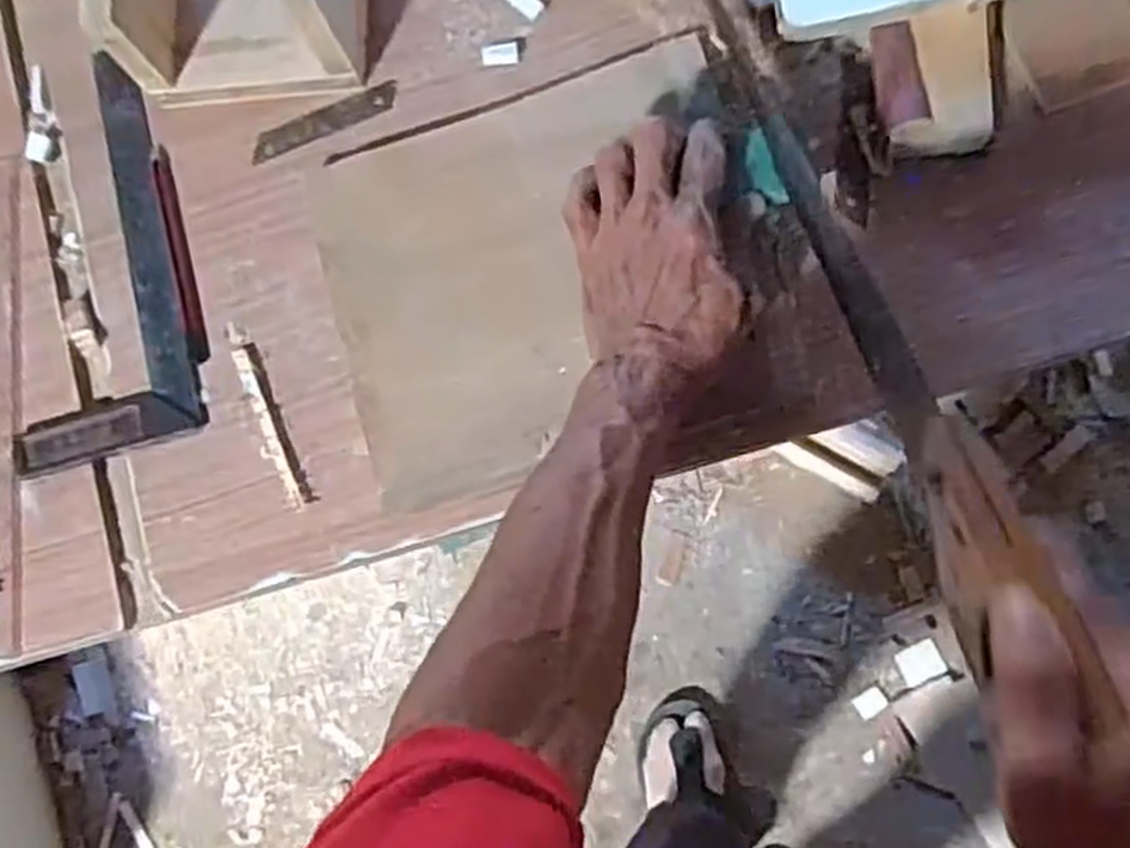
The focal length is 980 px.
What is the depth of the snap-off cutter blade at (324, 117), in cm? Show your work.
Edge pixels: (252, 152), (396, 91)
Real span: about 9.2 cm
Apparent span = sqrt((396 - 252)^2 + (152 - 91)^2) = 156 px
Depth = focal length * real span / apparent span = 980 * 9.2 / 156 = 57.8 cm
